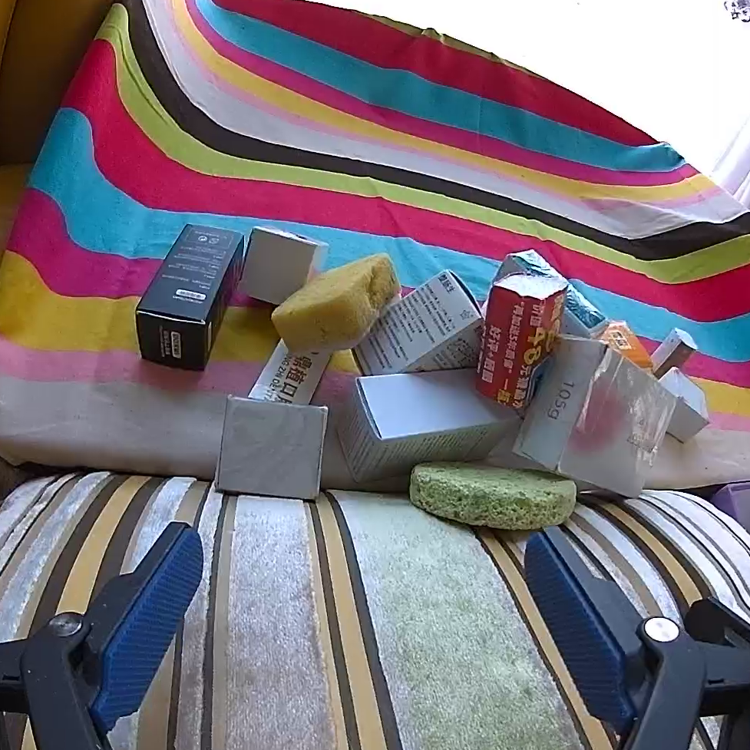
- What's the small grey box seen at (269, 442)'s width? No need to be exact.
- Just about 43 millimetres.
- Distance from the red packet seen at (525, 303) to the small grey box seen at (269, 442)? No need to be exact.
- Roughly 126 millimetres.
- Estimate, in the real 3D scene, the distance from the cloth seen at (359, 133) to the striped plush cushion seen at (363, 692). No need to be exact.
- The distance is about 569 millimetres.
